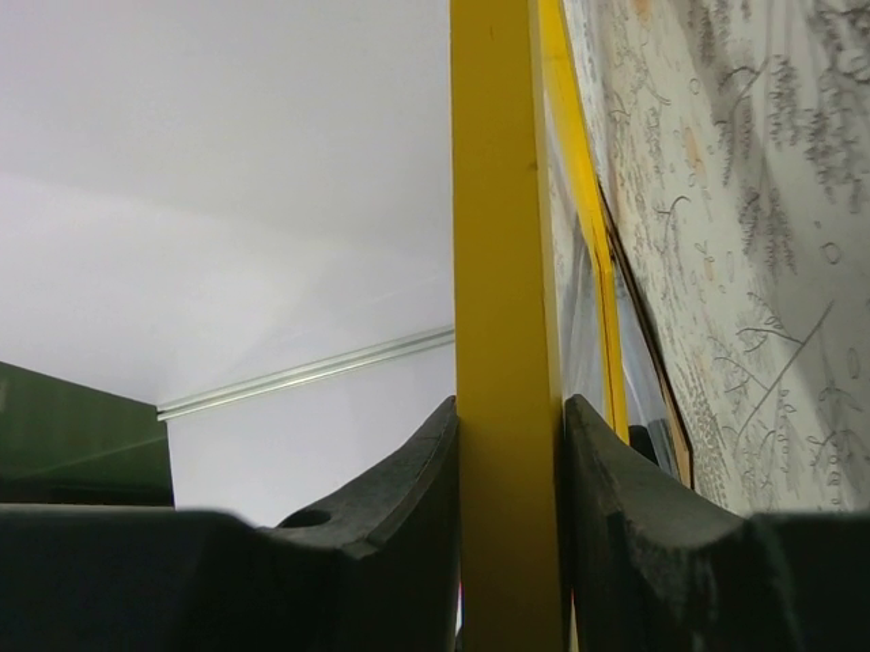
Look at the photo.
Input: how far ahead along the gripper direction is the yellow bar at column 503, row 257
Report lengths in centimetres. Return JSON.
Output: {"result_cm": 0.6}
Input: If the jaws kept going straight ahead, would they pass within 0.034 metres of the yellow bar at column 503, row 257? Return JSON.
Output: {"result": false}
